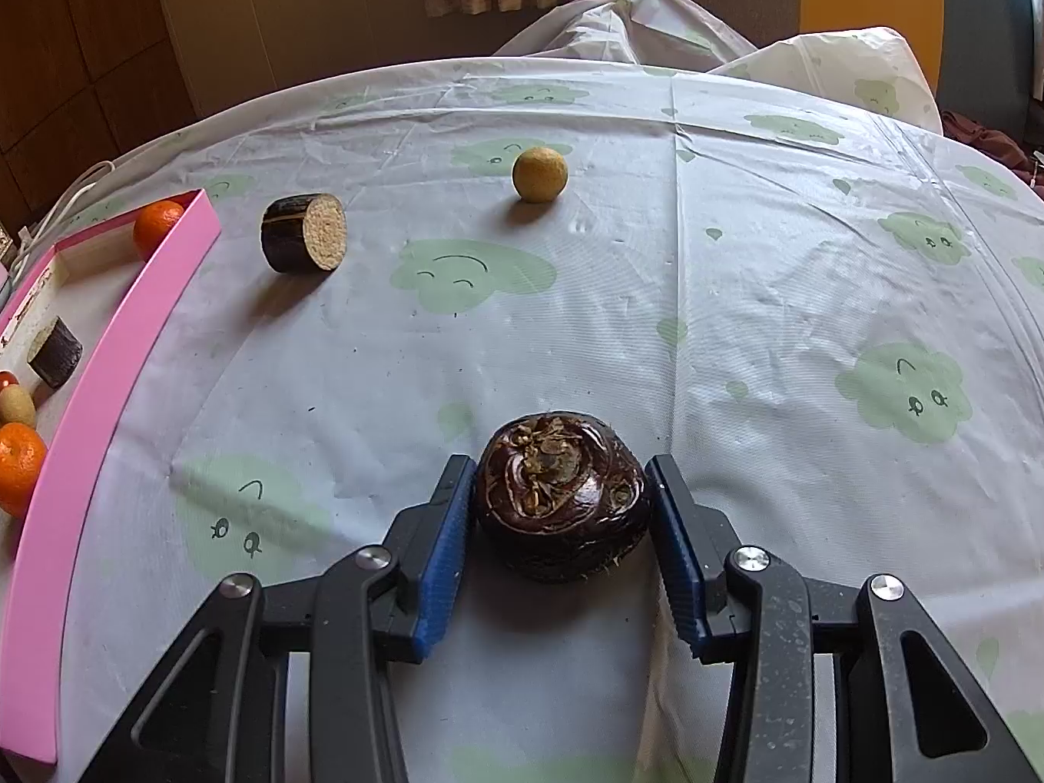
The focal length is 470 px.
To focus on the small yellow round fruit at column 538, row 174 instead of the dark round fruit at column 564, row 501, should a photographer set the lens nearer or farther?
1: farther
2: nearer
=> 1
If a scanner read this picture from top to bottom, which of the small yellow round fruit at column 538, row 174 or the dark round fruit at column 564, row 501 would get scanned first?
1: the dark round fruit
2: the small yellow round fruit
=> 2
